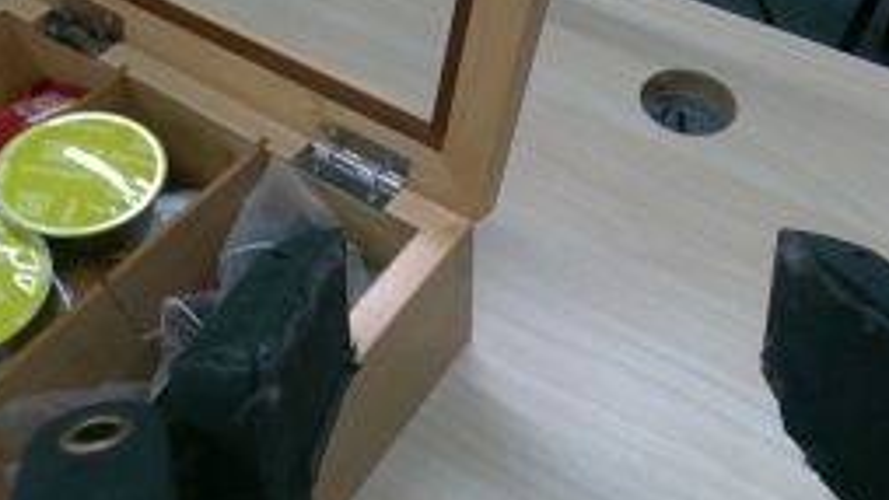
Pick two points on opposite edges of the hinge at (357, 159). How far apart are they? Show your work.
True size ≈ 1.9 cm
Opposite edges: (342, 191), (367, 141)
Size in the image = √((367 − 342)² + (191 − 141)²) = 56 px
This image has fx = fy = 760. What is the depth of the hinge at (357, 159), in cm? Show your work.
Depth = focal length × true size / size in the image = 760 × 1.9 / 56 = 25.8 cm
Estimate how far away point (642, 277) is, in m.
0.324
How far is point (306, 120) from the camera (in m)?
0.265
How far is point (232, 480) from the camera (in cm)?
6.9
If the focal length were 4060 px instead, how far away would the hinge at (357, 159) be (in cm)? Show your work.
Depth = focal length × true size / size in the image = 4060 × 1.9 / 56 = 137.8 cm
